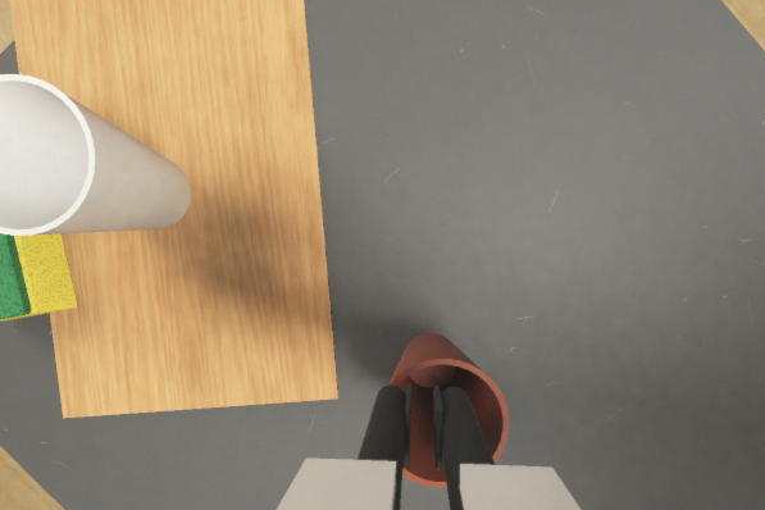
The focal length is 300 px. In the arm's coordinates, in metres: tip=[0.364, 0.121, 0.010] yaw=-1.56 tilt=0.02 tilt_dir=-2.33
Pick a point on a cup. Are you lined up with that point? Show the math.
Cup: at (423, 400)
Spot straight below the gripper: (417, 348)
Gap right in the picture ~ 0.006 m
Gap up in the picture ~ -0.033 m
Picture right, in the arm's axes = (cos(yaw), sin(yaw)) = (cos(-1.56), sin(-1.56)) = (0.011, -1.000)
Picture up, in the arm's axes = (-sin(yaw), cos(yaw)) = (1.000, 0.011)
Move = gap right * picture right + gap up * picture up = 0.006 * (0.011, -1.000) + (-0.033) * (1.000, 0.011) = (-0.033, -0.006) m
New position = tip + move = (0.364, 0.121) + (-0.033, -0.006) = (0.331, 0.115) m
Distance to move = sqrt((-0.033)**2 + (-0.006)**2) = 0.034 m
Lined up (within 0.02 m)? 0.034 >= 0.02, so no
